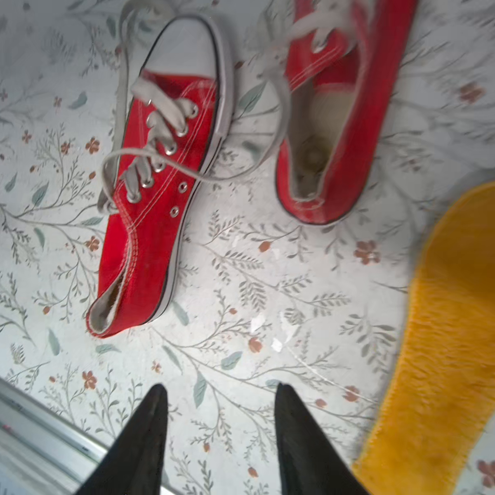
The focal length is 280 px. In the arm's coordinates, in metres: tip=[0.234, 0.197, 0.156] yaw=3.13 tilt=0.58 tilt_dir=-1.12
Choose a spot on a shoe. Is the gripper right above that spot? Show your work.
Shoe: pixel (347, 47)
Going straight down, the gripper lands at: (274, 316)
Offset right in the picture ≈ 0.051 m
Offset up in the picture ≈ 0.166 m
Picture right, in the arm's axes = (cos(yaw), sin(yaw)) = (cos(3.13), sin(3.13)) = (-1.000, 0.012)
Picture up, in the arm's axes = (-sin(yaw), cos(yaw)) = (-0.012, -1.000)
Move = offset right × picture right + offset up × picture up = 0.051 × (-1.000, 0.012) + 0.166 × (-0.012, -1.000) = (-0.053, -0.165) m
Goal = tip + move = (0.234, 0.197) + (-0.053, -0.165) = (0.181, 0.032) m
Length of the move = √((-0.053)² + (-0.165)²) = 0.173 m
Lined up (within 0.02 m)? 0.173 ≥ 0.02, so no
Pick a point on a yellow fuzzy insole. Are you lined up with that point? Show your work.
Yellow fuzzy insole: pixel (485, 286)
Going straight down, the gripper lands at: (274, 316)
Offset right in the picture ≈ 0.141 m
Offset up in the picture ≈ 0.030 m
Picture right, in the arm's axes = (cos(yaw), sin(yaw)) = (cos(3.13), sin(3.13)) = (-1.000, 0.012)
Picture up, in the arm's axes = (-sin(yaw), cos(yaw)) = (-0.012, -1.000)
Move = offset right × picture right + offset up × picture up = 0.141 × (-1.000, 0.012) + 0.030 × (-0.012, -1.000) = (-0.141, -0.028) m
Goal = tip + move = (0.234, 0.197) + (-0.141, -0.028) = (0.093, 0.169) m
Length of the move = √((-0.141)² + (-0.028)²) = 0.144 m
Lined up (within 0.02 m)? 0.144 ≥ 0.02, so no
